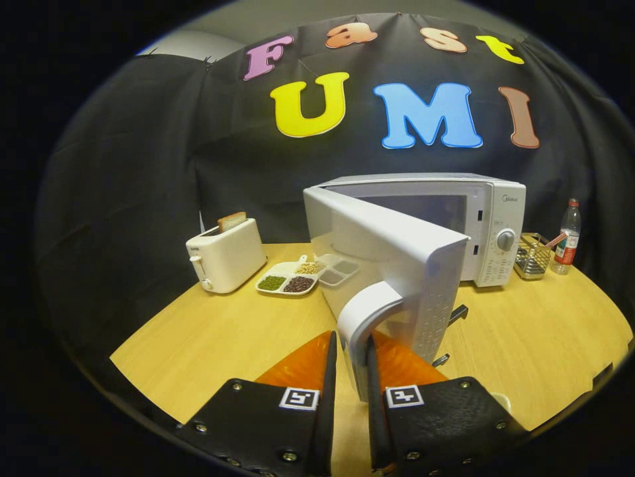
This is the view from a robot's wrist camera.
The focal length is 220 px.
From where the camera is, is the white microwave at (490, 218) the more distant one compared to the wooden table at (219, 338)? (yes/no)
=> no
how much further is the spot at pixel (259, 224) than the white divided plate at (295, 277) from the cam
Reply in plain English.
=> 328 mm behind.
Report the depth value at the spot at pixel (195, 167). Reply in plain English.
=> It's about 876 mm away.
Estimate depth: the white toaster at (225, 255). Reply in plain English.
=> The white toaster at (225, 255) sits about 515 mm away.
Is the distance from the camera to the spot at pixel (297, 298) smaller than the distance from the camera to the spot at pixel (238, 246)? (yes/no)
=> yes
